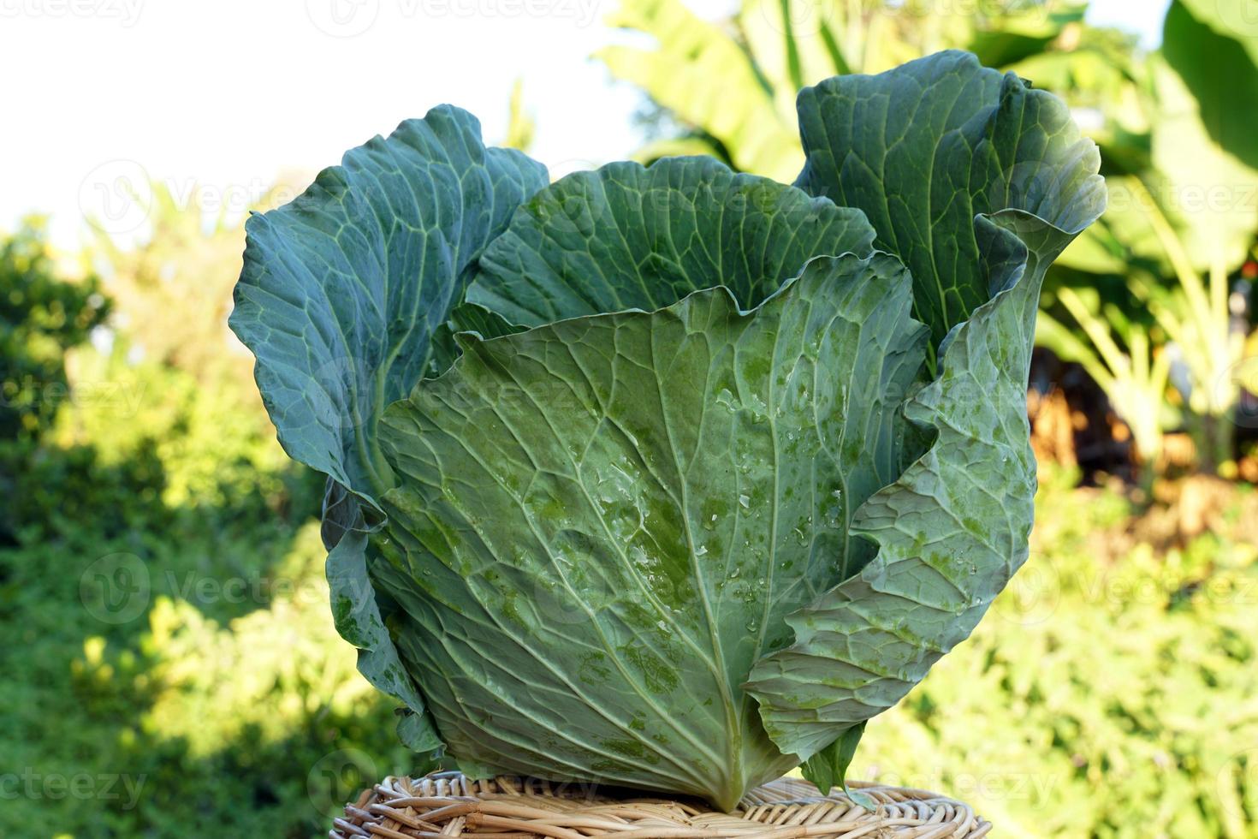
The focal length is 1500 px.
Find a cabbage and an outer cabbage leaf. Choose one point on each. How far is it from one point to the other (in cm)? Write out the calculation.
Cabbage: at (672, 424), depth ~ 49.8 cm
Outer cabbage leaf: at (973, 386), depth ~ 49.9 cm
Difference in the image plane ~ 10.1 cm
Depth difference = 49.9 - 49.8 = 0.1 cm
Distance = sqrt(difference in the image plane**2 + depth difference**2) = sqrt(10.1**2 + 0.1**2) = 10.1 cm
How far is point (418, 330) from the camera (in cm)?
60.1
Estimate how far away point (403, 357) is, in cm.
59.5
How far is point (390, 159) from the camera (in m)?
0.585
